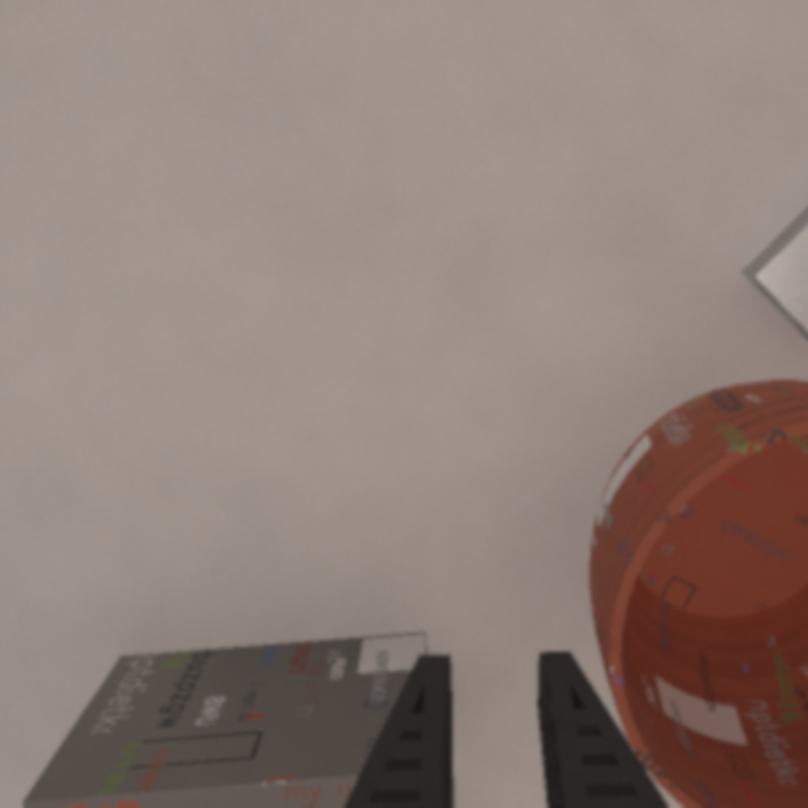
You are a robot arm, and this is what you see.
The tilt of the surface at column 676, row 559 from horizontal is 0°.
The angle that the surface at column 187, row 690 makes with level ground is 90°.
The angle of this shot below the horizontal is 77°.
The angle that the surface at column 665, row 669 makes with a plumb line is 14°.
